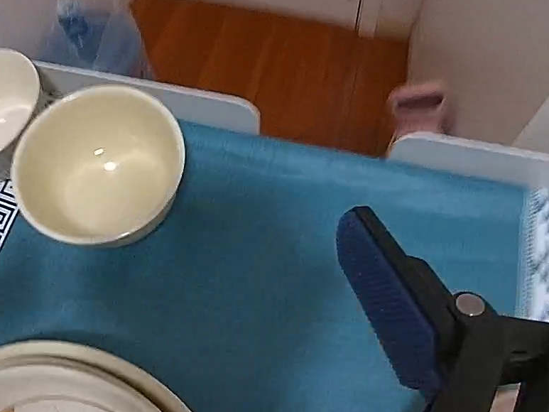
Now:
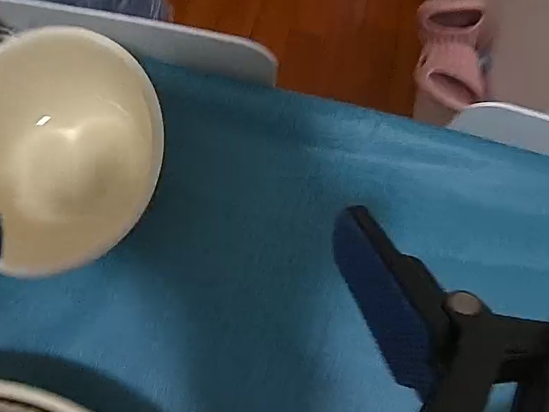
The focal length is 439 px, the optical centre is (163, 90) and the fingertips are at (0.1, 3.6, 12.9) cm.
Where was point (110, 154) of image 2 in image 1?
[141, 179]
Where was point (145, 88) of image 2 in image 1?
[174, 132]
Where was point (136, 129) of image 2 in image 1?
[164, 162]
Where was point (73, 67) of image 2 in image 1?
[121, 115]
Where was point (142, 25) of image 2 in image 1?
[169, 91]
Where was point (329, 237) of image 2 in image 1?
[332, 237]
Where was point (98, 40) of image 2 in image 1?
[141, 96]
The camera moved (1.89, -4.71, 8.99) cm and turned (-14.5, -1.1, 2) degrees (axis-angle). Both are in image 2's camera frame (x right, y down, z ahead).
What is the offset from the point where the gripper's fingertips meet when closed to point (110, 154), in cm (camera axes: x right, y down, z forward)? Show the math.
In image 1: (141, 179)
Lens distortion: small
Without the rotation = (141, 179) rotated by (14.5, 1.1, -2) degrees = (151, 67)
Disparity in y = 67 - 154 = -87 px
Pixels from centre = 67 - 90 = -23 px
Depth = (focal length * move down - pixels from centre * move ahead) / disparity = (439 * (-4.71) - (-23) * 8.99) / (-87) = (-2067.69 - (-206.77)) / (-87) = -1860.92 / (-87) = 21.4 cm
Right of the camera = (x - centre x) * depth / focal length = (110 - 163) * 21.4 / 439 = -2.6 cm
Down from the camera = (y - centre y) * depth / focal length = (154 - 90) * 21.4 / 439 = 3.1 cm
Offset = (right, down, depth) - fingertips = (-2.6, 3.1, 21.4) - (0.1, 3.6, 12.9) = (-2.7, -0.5, 8.5) cm
Is that point where the fingertips would close? no
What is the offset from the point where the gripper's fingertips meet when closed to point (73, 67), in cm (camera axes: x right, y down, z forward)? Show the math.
In image 1: (121, 115)
Lens distortion: small
Without the rotation = (121, 115) rotated by (14.5, 1.1, -2) degrees = (128, 4)
Disparity in y = 4 - 67 = -63 px
Pixels from centre = 4 - 90 = -86 px
Depth = (focal length * move down - pixels from centre * move ahead) / disparity = (439 * (-4.71) - (-86) * 8.99) / (-63) = (-2067.69 - (-773.14)) / (-63) = -1294.55 / (-63) = 20.5 cm
Right of the camera = (x - centre x) * depth / focal length = (73 - 163) * 20.5 / 439 = -4.2 cm
Down from the camera = (y - centre y) * depth / focal length = (67 - 90) * 20.5 / 439 = -1.1 cm
Offset = (right, down, depth) - fingertips = (-4.2, -1.1, 20.5) - (0.1, 3.6, 12.9) = (-4.3, -4.7, 7.6) cm
Is that point where the fingertips would close? no
